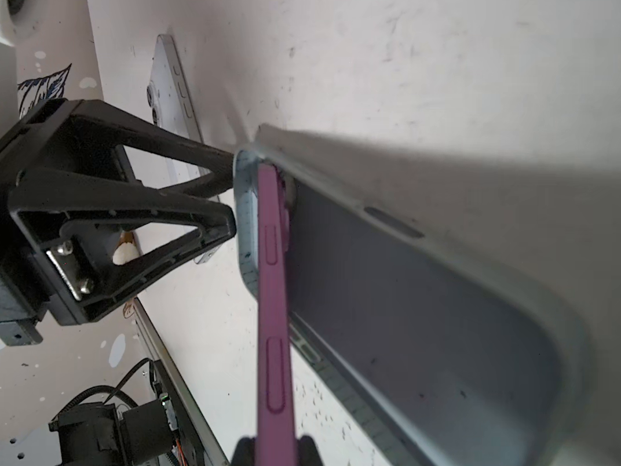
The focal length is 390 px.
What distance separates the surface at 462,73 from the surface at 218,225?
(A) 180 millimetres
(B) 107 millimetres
(B)
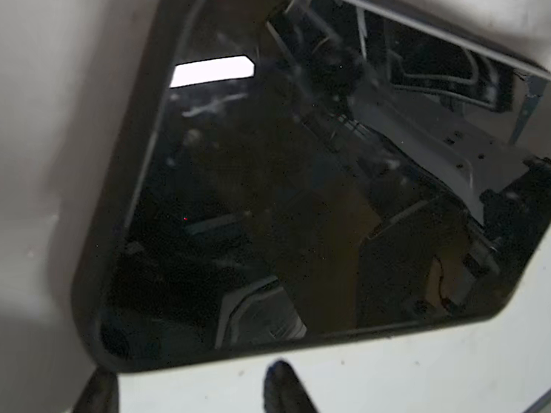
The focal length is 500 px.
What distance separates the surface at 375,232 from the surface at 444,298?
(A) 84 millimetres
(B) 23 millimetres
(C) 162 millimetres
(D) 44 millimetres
(D)
